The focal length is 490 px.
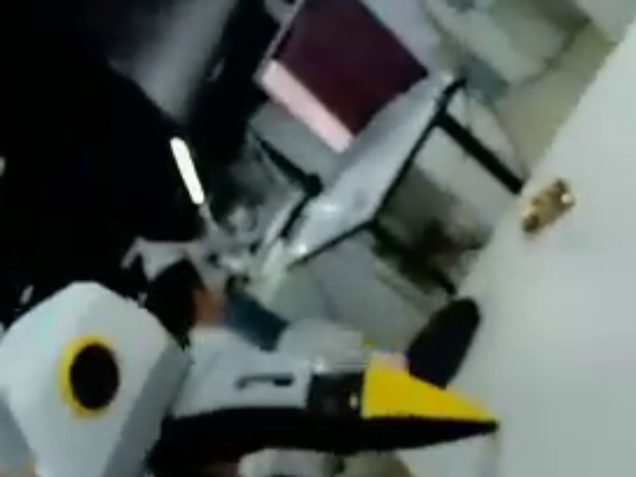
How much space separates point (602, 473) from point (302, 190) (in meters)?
1.328

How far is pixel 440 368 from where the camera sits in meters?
0.406

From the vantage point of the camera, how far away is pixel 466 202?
196.8 centimetres

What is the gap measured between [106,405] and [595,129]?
0.511 meters

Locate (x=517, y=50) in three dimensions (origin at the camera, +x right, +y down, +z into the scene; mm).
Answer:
(1324, -1364, 3117)

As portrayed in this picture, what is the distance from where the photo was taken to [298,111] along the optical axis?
0.888m

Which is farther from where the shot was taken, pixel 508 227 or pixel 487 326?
pixel 508 227

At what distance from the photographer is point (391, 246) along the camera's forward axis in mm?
1709

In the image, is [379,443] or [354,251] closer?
[379,443]

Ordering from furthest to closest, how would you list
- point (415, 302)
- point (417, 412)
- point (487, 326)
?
point (415, 302) > point (487, 326) > point (417, 412)

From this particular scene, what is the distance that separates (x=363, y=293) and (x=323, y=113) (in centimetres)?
100.3

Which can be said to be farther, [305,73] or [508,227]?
[305,73]

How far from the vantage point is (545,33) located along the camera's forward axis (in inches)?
120.10

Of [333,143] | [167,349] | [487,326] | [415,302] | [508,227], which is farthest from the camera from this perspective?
[415,302]

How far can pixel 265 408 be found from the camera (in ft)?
0.583

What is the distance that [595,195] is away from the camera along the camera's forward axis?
1.267 feet

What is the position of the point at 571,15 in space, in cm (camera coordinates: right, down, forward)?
(169.8, -167.6, 297.9)

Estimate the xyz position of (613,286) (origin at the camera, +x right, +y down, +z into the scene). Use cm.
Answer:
(19.9, 3.2, 29.1)

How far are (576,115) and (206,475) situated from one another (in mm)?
554

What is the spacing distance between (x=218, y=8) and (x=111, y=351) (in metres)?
0.640

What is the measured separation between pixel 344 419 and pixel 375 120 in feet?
2.112

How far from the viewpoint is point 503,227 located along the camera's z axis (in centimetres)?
50.4

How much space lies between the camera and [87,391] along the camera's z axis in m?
0.150
